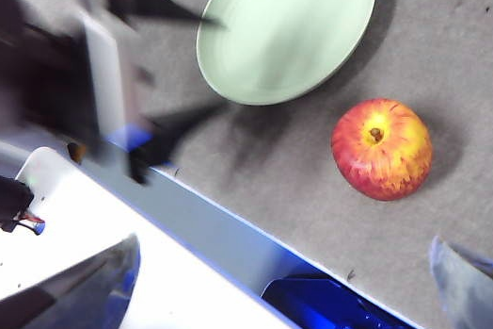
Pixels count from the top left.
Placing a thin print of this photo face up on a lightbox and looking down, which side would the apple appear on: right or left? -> right
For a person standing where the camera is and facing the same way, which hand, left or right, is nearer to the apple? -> right
